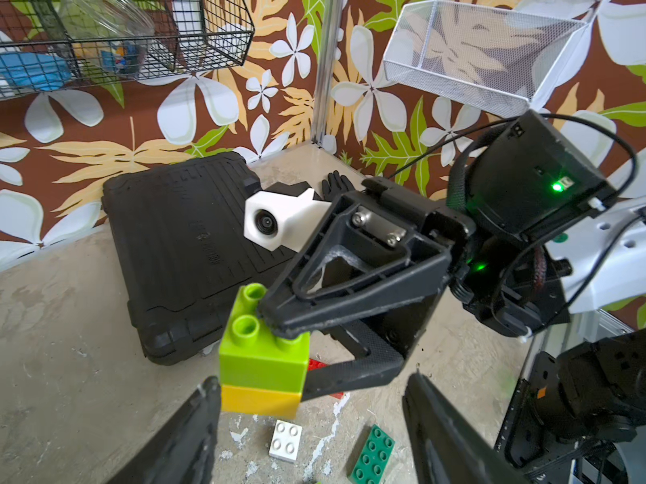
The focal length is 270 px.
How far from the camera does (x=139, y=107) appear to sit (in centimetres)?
49.0

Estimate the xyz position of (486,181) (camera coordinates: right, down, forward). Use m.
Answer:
(0.104, -0.036, 0.173)

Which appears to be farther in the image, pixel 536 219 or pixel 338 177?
pixel 338 177

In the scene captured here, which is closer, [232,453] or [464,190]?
[464,190]

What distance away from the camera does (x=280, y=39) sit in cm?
62.9

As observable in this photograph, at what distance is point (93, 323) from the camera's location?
0.407m

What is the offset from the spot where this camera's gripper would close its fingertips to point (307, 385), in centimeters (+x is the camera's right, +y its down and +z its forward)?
(-0.6, 1.3, 3.0)

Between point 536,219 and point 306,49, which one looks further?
point 306,49

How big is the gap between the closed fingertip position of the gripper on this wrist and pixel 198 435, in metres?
0.039

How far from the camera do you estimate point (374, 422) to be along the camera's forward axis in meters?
0.382

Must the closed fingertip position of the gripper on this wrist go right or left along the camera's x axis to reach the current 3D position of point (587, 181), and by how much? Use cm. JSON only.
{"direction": "right", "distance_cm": 13.9}

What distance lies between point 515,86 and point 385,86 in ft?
0.943

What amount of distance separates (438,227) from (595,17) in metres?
0.533

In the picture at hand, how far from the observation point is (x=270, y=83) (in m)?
0.673

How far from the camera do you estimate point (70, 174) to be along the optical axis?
0.471 m

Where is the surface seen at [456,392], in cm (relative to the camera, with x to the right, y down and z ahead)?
(20.7, 21.8, 42.7)

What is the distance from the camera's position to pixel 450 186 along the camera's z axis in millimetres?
185

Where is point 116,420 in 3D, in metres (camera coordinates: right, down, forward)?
(-0.260, 0.210, 0.339)

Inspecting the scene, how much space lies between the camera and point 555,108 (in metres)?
0.480

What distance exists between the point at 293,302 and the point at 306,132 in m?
0.847

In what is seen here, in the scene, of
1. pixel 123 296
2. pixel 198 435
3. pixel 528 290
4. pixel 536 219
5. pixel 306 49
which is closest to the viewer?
pixel 198 435

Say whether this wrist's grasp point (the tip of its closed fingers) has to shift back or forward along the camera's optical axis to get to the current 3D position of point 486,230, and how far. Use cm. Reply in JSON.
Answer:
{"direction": "forward", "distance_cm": 8.9}

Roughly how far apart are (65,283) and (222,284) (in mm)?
279

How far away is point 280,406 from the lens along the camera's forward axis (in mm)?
109

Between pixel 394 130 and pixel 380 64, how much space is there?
150 millimetres

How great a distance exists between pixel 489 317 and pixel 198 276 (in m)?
0.364

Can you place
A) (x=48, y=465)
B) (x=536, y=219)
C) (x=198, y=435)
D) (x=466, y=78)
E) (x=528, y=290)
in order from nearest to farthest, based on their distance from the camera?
(x=198, y=435)
(x=536, y=219)
(x=528, y=290)
(x=48, y=465)
(x=466, y=78)
